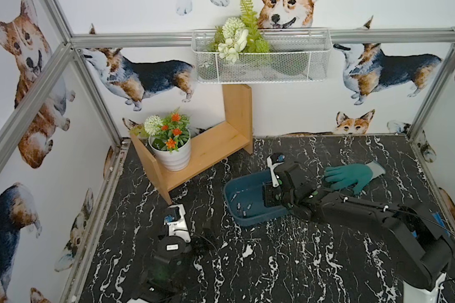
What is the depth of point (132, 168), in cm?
115.3
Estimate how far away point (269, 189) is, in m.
0.86
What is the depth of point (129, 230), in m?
0.99
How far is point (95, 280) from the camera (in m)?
0.89
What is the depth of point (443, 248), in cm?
53.2
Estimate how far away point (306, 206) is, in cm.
70.8
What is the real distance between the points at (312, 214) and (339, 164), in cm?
49.6
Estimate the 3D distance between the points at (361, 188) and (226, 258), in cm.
51.7
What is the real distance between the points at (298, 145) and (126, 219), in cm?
67.3
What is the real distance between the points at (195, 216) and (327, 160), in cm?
52.8
